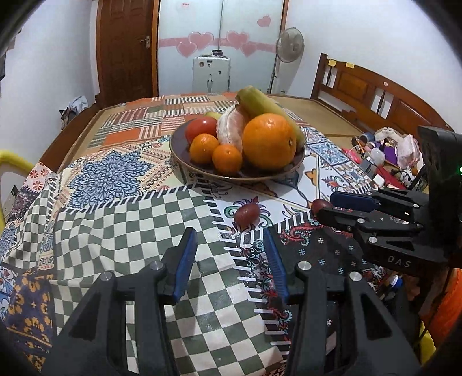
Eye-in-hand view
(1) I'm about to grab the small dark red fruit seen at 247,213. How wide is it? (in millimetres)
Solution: 18 millimetres
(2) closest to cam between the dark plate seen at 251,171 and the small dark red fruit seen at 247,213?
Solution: the small dark red fruit
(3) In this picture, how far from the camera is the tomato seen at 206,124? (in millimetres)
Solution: 217 millimetres
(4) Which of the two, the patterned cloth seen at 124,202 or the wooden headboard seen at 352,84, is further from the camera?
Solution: the wooden headboard
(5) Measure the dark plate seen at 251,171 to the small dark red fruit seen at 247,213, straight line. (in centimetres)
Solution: 6.3 centimetres
